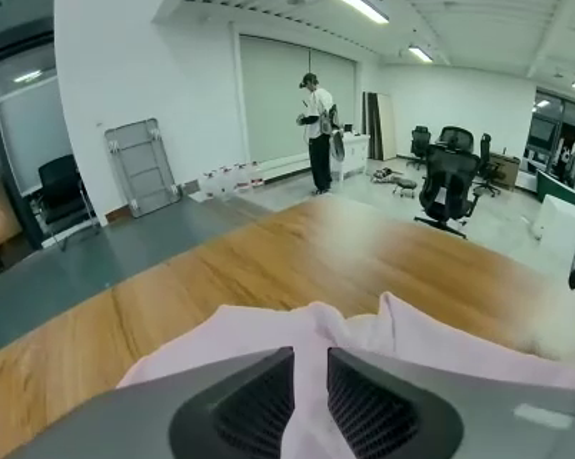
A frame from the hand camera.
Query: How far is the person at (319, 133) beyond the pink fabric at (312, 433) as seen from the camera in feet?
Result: 9.4ft
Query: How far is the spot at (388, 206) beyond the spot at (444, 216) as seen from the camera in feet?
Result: 3.8ft
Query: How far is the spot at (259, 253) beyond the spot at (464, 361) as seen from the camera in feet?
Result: 0.5ft
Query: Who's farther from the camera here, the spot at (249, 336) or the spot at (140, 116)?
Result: the spot at (140, 116)
